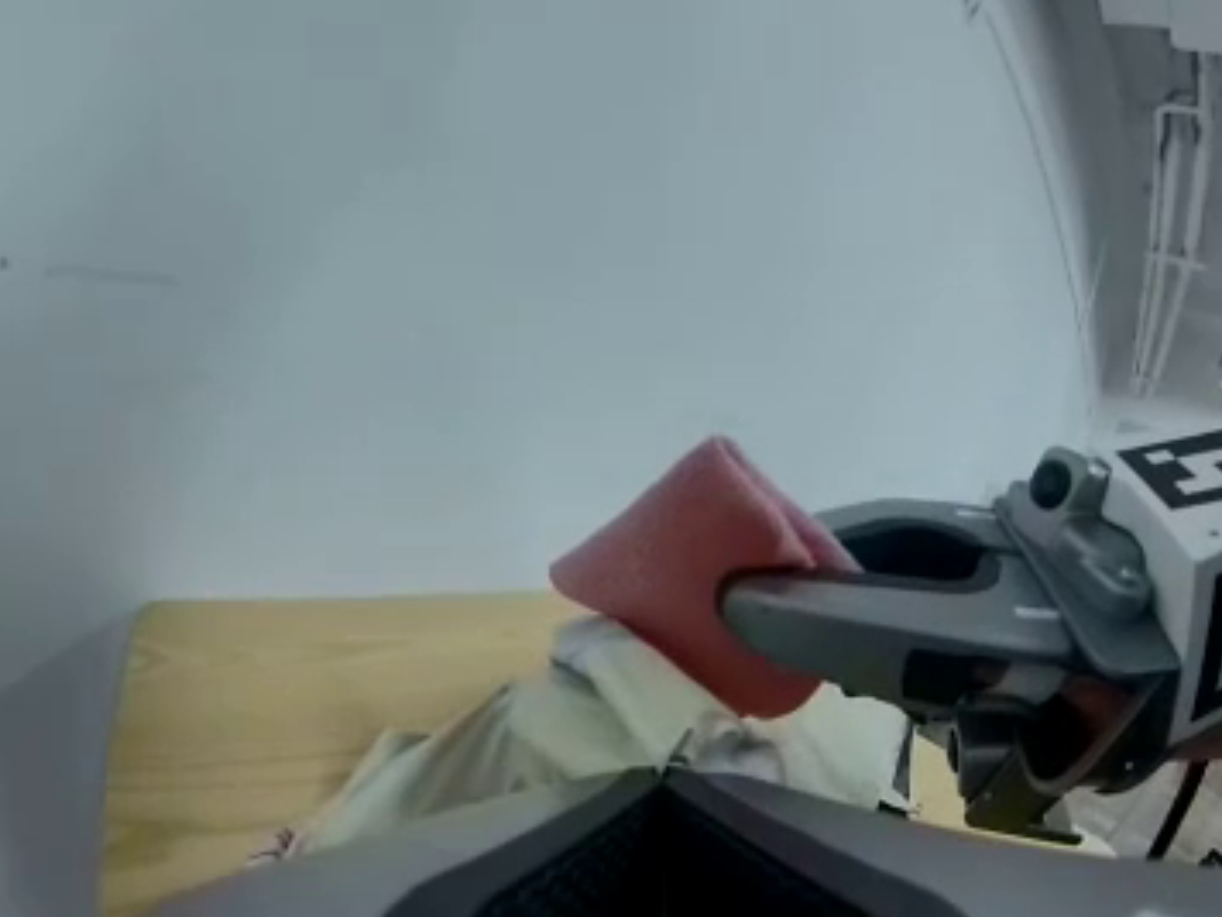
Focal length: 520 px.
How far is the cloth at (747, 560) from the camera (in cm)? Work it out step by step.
Actual size ≈ 6.7 cm
Edges: (660, 652), (797, 508)
Size in the image = √((797 − 660)² + (652 − 508)²) = 199 px
Distance = focal length × actual size / size in the image = 520 × 6.7 / 199 = 17.5 cm
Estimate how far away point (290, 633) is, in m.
0.355
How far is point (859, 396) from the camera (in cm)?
88.5
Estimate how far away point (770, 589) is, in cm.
15.4
